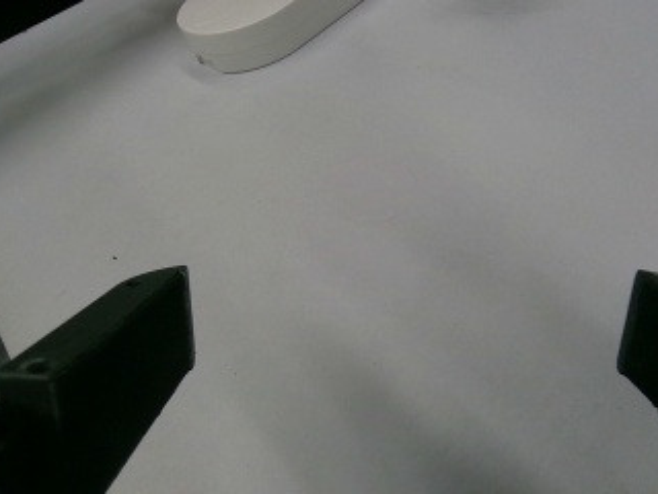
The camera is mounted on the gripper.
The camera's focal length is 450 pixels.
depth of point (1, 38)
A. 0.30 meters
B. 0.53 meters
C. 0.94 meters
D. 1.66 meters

B. 0.53 meters

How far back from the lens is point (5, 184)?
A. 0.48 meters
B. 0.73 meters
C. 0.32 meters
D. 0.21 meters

C. 0.32 meters

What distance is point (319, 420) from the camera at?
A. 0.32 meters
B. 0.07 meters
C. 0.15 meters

C. 0.15 meters

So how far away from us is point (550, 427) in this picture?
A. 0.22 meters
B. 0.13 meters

B. 0.13 meters

